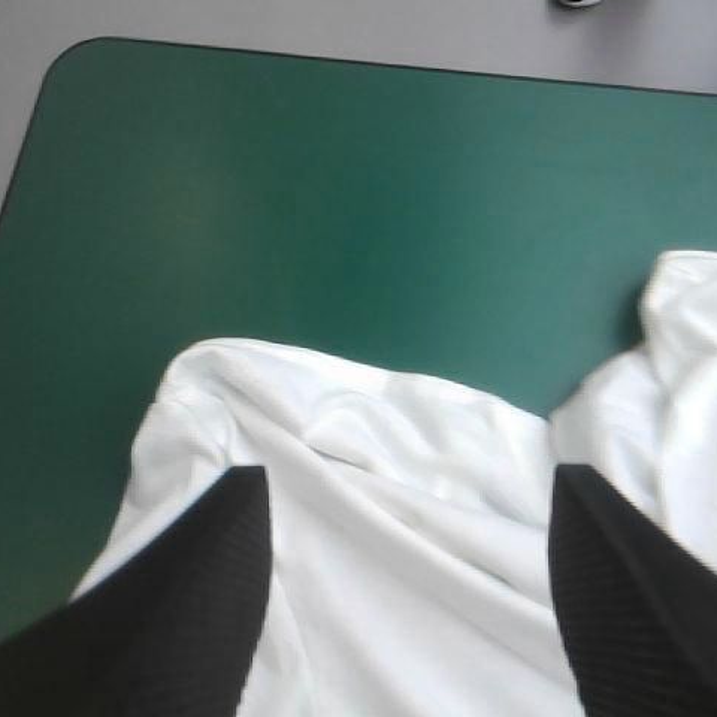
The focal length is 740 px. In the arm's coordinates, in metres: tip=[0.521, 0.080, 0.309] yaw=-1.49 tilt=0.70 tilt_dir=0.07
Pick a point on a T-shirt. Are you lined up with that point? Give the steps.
T-shirt: pixel (430, 508)
Going straight down, the gripper lands at: (411, 555)
Error right in the image ~ 0.009 m
Error up in the image ~ 0.019 m
Image right, in the arm's axes = (cos(yaw), sin(yaw)) = (cos(-1.49), sin(-1.49)) = (0.081, -0.997)
Image up, in the arm's axes = (-sin(yaw), cos(yaw)) = (0.997, 0.081)
Move = error right * image right + error up * image up = 0.009 * (0.081, -0.997) + 0.019 * (0.997, 0.081) = (0.020, -0.007) m
Target = tip + move = (0.521, 0.080) + (0.020, -0.007) = (0.541, 0.073) m
Distance to move = sqrt(0.020**2 + (-0.007)**2) = 0.021 m
Lined up (within 0.02 m)? 0.021 >= 0.02, so no
